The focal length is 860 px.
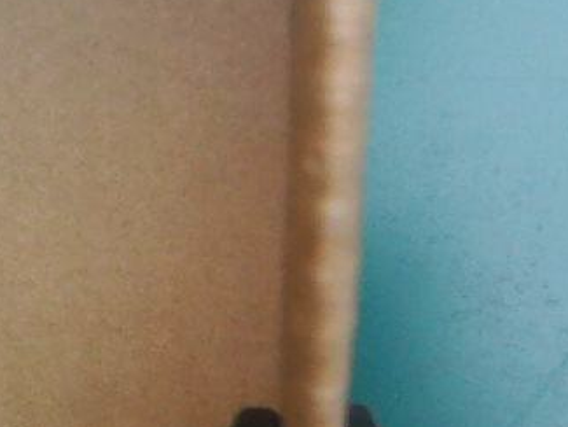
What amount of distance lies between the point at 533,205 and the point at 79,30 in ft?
0.719

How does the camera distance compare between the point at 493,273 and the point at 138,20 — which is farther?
the point at 493,273

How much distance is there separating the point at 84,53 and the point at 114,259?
4.0 cm

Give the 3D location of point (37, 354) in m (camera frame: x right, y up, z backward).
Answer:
(-0.050, -0.029, -0.175)

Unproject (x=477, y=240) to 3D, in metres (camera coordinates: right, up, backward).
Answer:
(0.076, -0.011, -0.336)

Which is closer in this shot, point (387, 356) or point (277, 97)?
point (277, 97)

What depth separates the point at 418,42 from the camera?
358 millimetres

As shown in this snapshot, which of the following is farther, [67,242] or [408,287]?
[408,287]

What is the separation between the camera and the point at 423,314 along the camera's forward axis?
1.095 feet

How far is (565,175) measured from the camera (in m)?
0.335

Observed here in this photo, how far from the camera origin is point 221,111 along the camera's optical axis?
0.545 feet

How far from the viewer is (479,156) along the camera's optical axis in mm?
343

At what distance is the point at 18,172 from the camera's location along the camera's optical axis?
0.558 ft

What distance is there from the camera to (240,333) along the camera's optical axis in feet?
0.563

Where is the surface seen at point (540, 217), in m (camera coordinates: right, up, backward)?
(0.099, -0.002, -0.334)

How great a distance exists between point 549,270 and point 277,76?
0.654 feet

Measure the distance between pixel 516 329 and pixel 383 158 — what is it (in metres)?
0.085

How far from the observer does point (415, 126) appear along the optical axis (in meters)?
0.350

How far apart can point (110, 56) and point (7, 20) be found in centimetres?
2.0

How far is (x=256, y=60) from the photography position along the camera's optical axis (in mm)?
165
